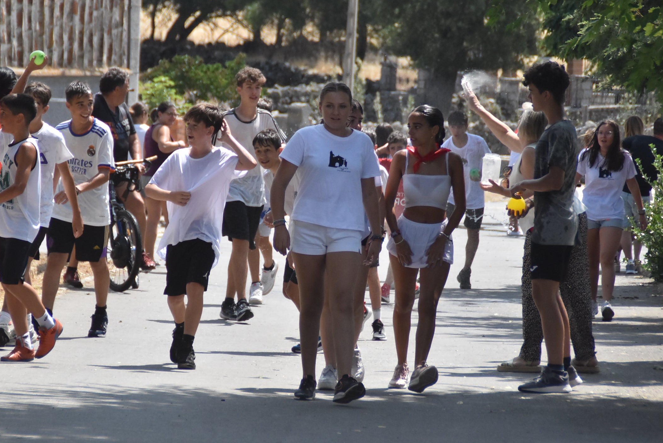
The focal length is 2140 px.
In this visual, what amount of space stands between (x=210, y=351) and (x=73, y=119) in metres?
2.37

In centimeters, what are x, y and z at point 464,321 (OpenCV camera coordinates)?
(121, 91, 1962)

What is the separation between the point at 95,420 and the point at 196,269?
324cm

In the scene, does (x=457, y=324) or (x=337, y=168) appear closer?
(x=337, y=168)

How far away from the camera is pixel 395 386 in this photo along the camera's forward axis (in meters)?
13.4

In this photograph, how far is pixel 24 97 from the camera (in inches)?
559

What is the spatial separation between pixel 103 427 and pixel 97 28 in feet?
121

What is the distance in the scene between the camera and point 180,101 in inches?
2456

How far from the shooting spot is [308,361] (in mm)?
12396

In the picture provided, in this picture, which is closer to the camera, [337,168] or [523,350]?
[337,168]

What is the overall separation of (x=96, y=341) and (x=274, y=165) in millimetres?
1902

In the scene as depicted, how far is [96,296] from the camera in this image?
1707 cm

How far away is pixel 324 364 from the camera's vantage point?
1503 cm

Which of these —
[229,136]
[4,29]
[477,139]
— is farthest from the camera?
[4,29]

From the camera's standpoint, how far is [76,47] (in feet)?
151

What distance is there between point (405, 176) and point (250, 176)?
5670 millimetres

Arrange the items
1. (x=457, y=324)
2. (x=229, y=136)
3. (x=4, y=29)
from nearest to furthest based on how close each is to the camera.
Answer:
(x=229, y=136), (x=457, y=324), (x=4, y=29)

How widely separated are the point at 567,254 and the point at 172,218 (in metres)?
2.91

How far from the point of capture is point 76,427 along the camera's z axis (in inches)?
421

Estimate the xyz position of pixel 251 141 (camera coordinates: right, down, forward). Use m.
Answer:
(-0.71, -0.71, 18.90)

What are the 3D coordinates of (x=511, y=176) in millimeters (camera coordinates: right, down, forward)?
(1280, -316, 15212)

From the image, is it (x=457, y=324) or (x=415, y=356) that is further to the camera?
(x=457, y=324)

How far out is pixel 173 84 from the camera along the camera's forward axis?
210 ft
